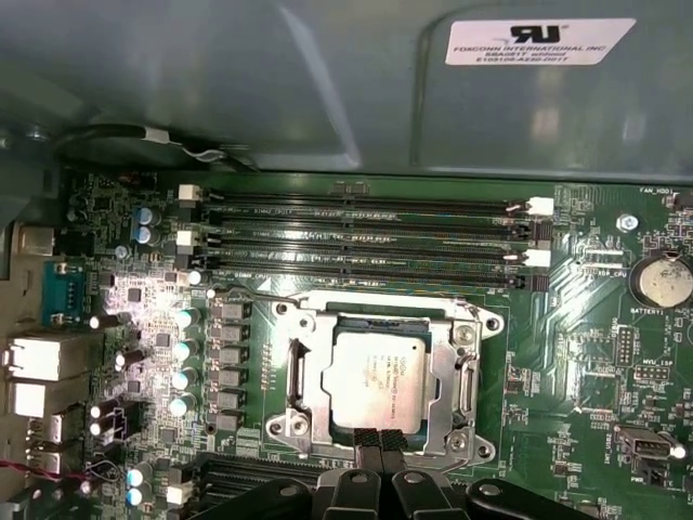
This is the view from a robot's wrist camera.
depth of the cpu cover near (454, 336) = 18.3 centimetres.
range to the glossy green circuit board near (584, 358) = 18.1 centimetres.
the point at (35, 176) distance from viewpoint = 16.4 centimetres.
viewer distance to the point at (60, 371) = 18.3 centimetres.
